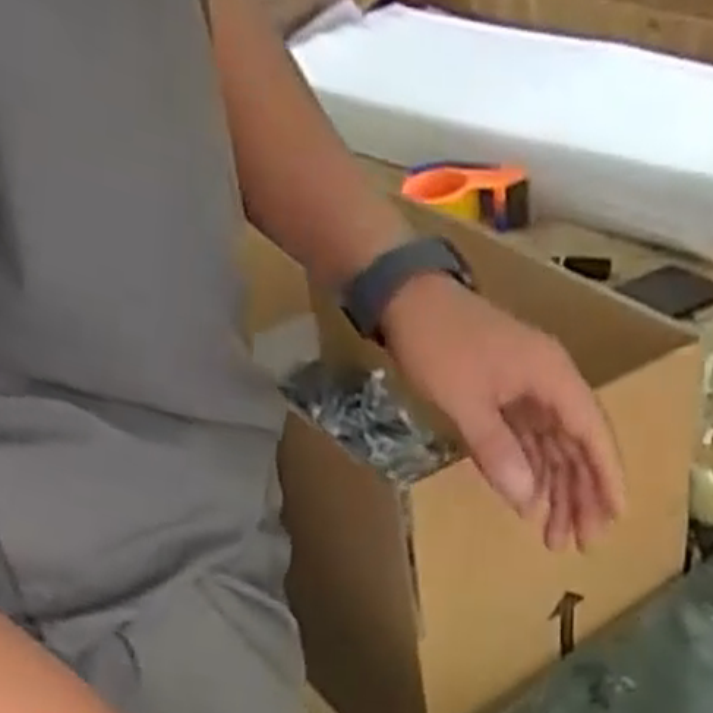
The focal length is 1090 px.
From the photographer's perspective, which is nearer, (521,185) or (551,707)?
(551,707)

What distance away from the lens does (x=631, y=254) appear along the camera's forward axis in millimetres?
1125

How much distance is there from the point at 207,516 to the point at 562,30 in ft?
3.28

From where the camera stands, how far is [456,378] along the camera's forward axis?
554 mm

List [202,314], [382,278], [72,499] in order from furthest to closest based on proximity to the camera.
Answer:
[382,278], [202,314], [72,499]

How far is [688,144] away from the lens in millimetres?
1298

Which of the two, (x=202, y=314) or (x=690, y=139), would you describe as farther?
(x=690, y=139)

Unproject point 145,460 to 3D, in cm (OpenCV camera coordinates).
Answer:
(-8.9, 4.4, 46.2)

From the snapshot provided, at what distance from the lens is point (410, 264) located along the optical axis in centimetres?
59.6

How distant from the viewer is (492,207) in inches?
47.17

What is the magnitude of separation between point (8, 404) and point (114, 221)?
0.269ft

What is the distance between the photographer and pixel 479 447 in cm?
53.7

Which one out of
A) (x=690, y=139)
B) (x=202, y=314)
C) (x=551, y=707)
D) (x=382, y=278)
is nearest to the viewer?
(x=202, y=314)

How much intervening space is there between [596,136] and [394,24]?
30.0 cm

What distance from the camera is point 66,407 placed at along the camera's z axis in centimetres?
43.7

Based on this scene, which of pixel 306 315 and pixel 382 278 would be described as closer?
pixel 382 278

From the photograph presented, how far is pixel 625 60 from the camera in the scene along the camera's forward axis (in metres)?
1.29

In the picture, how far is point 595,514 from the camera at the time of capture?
0.58 meters

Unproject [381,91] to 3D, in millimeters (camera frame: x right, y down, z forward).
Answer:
(35, -355, 1513)

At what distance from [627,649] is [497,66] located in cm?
85.7

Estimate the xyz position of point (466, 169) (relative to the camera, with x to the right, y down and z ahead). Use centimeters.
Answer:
(11.8, -19.9, 118.7)

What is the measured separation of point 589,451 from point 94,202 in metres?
0.28

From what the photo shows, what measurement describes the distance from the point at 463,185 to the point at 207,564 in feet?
2.45
